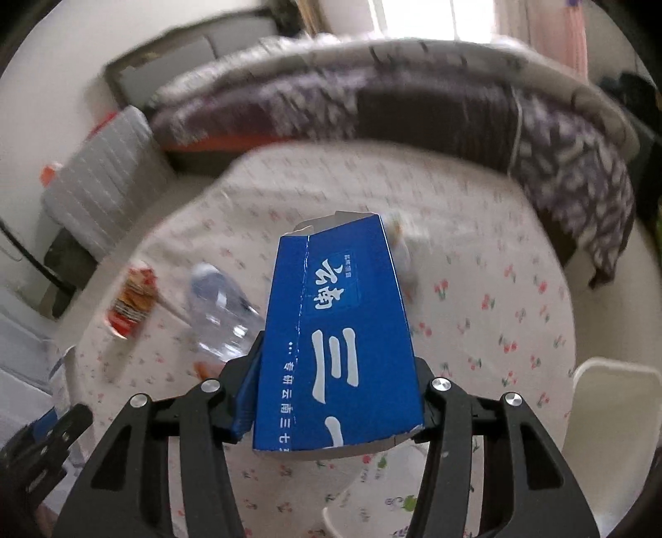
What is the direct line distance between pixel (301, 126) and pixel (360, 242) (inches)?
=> around 18.2 in
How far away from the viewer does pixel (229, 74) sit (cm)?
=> around 67.4 cm
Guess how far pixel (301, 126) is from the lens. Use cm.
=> around 47.2 cm
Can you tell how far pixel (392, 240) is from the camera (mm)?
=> around 206 mm
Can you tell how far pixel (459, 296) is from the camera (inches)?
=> around 7.8 in
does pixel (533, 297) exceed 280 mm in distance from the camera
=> no
